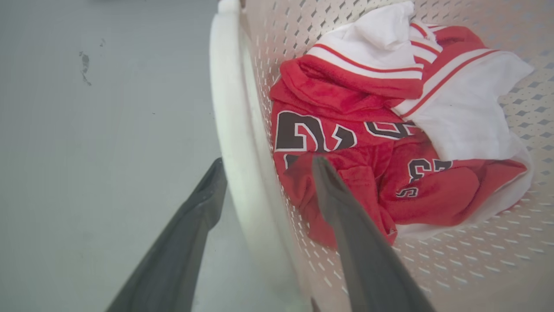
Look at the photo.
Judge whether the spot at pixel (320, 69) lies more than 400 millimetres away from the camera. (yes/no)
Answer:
no
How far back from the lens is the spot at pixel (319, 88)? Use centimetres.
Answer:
21.1 centimetres
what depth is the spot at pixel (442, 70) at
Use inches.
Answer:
7.9 inches
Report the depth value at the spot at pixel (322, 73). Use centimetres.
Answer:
21.3 centimetres
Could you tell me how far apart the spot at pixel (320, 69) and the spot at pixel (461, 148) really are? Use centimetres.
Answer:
15.0 centimetres
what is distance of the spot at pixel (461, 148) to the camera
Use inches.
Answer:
7.5 inches
